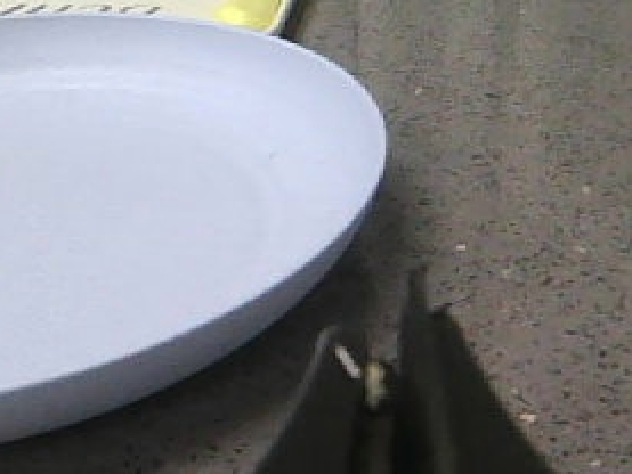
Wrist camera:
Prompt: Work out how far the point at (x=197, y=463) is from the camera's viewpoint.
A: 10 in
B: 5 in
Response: A

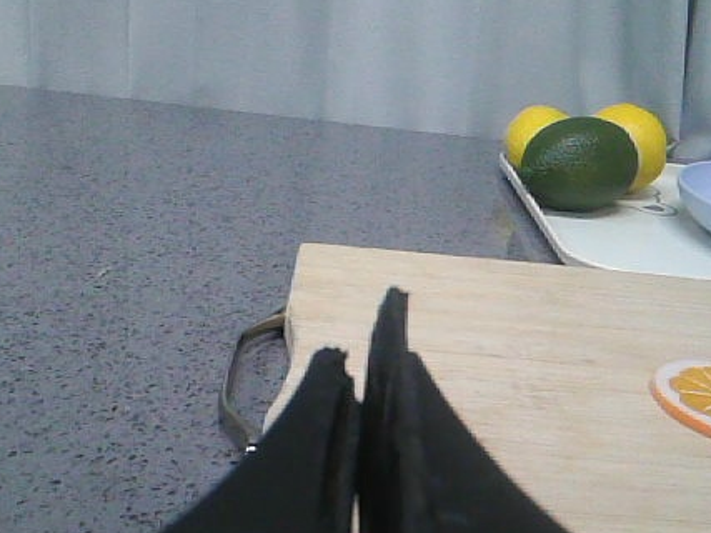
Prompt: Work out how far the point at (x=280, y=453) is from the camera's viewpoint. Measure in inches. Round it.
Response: 4 in.

